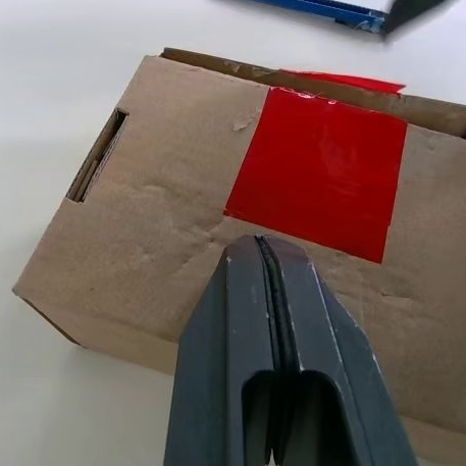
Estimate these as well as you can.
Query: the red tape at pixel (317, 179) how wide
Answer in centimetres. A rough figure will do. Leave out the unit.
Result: 4
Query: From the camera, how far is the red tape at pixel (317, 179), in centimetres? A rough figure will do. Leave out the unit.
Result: 11
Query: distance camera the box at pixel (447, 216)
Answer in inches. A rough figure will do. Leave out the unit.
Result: 4
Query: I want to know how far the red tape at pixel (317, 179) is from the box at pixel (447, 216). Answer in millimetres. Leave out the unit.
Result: 36
